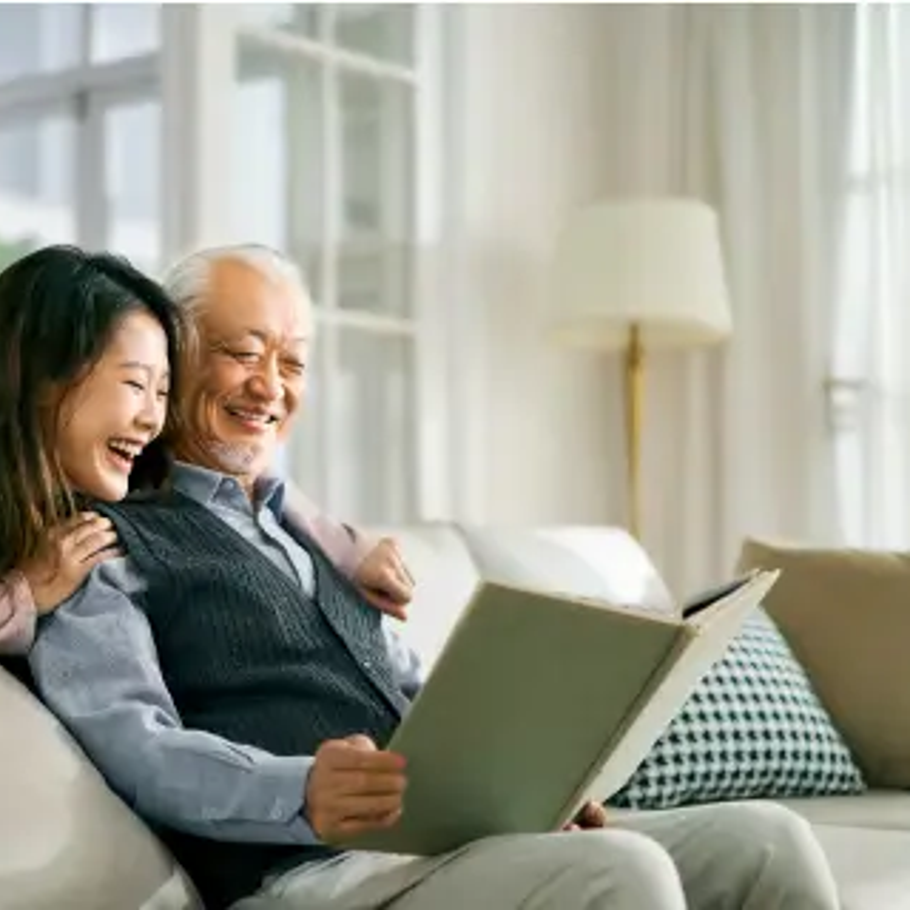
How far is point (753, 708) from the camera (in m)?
2.512
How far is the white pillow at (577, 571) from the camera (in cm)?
287.5
